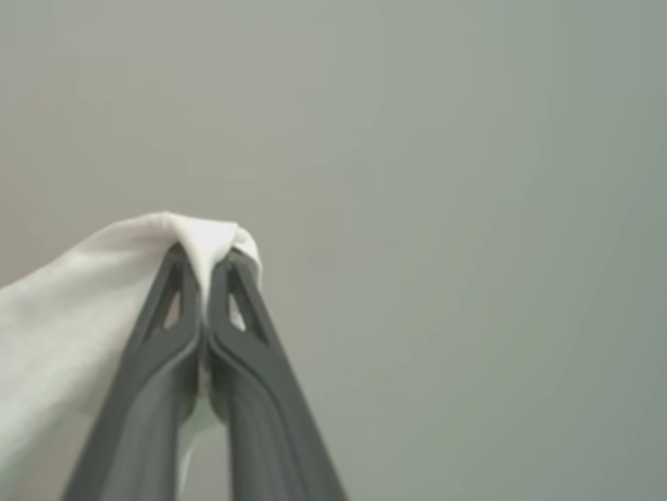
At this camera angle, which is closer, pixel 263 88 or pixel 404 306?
pixel 263 88

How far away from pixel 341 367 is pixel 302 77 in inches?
7.56

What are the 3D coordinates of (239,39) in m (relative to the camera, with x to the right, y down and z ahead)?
(-0.057, -0.131, 0.333)

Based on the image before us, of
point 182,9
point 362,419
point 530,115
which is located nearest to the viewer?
point 182,9

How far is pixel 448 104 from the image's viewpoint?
1.163ft

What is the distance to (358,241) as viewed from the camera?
0.367 metres

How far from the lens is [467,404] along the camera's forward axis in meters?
0.399

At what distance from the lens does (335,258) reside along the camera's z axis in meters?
0.370

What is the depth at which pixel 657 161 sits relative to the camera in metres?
0.377

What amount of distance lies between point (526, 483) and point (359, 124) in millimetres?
265

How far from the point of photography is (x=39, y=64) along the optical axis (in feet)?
1.071

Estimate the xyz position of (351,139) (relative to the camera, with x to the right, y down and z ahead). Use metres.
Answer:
(0.010, -0.069, 0.354)

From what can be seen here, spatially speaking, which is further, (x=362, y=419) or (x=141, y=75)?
(x=362, y=419)

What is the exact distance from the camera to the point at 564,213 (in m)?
0.378

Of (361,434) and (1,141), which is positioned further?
(361,434)

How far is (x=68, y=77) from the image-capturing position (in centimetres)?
33.0

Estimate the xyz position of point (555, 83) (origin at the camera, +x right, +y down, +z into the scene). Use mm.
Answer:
(127, -99, 359)

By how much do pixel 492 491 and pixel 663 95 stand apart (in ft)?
0.894

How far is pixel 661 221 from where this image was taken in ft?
1.268

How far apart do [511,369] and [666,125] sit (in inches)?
6.73

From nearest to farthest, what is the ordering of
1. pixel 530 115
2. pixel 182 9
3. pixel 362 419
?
1. pixel 182 9
2. pixel 530 115
3. pixel 362 419

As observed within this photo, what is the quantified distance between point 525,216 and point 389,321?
10.4 centimetres

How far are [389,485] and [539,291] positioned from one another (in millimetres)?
169
